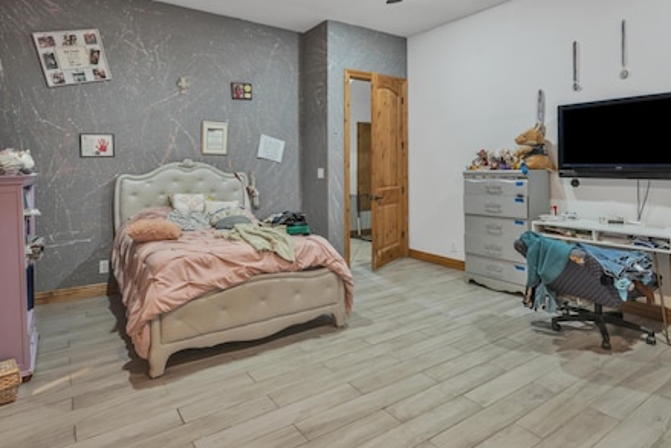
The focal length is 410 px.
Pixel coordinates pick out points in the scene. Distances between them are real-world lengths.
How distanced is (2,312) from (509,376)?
3080 mm

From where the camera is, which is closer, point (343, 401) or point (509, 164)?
point (343, 401)

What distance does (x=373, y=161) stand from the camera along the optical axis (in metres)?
5.31

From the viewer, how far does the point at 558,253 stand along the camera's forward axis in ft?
9.46

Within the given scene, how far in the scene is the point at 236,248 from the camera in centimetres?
298

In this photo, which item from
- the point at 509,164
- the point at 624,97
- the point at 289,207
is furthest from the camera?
the point at 289,207

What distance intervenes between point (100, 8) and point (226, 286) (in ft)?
11.0

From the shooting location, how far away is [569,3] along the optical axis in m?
3.87

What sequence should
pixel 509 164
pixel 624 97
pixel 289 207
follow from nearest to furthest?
pixel 624 97
pixel 509 164
pixel 289 207

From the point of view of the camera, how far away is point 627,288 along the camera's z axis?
2.82 metres

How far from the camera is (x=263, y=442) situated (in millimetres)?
2040

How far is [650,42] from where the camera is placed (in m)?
3.41

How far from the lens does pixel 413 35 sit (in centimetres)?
549

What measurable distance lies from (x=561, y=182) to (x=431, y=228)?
1.76 metres

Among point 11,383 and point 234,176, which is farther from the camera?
point 234,176

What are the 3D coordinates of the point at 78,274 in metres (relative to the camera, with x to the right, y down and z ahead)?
(-2.61, 0.50, 4.19)

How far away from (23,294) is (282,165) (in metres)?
3.30

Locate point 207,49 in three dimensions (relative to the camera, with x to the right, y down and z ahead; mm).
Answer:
(-1501, -2040, 4636)

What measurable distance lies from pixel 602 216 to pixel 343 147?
2846 millimetres

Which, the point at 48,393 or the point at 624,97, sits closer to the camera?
the point at 48,393

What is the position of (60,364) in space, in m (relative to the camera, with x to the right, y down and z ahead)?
(-1.85, 0.93, 2.82)

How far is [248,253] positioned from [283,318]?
579 mm

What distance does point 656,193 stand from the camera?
11.4 feet
